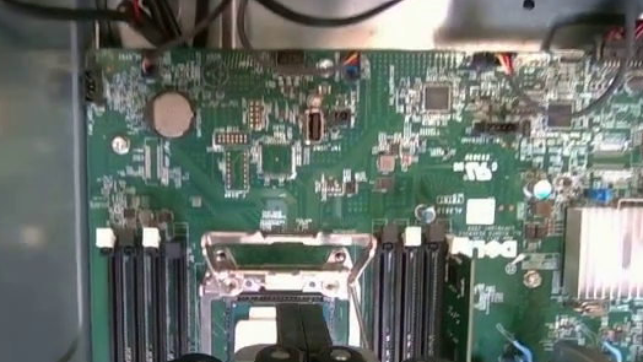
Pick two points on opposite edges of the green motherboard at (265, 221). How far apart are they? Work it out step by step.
Physical size ≈ 22.8 cm
Edge pixels: (88, 220), (564, 225)
Size in the image = √((564 − 88)² + (225 − 220)²) = 476 px
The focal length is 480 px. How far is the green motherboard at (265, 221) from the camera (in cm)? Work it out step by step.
Depth = focal length × physical size / size in the image = 480 × 22.8 / 476 = 23.0 cm
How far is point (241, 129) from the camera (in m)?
0.226
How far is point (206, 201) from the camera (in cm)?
22.9
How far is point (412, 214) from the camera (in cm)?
22.9
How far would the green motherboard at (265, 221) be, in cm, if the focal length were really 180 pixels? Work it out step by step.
Depth = focal length × physical size / size in the image = 180 × 22.8 / 476 = 8.6 cm
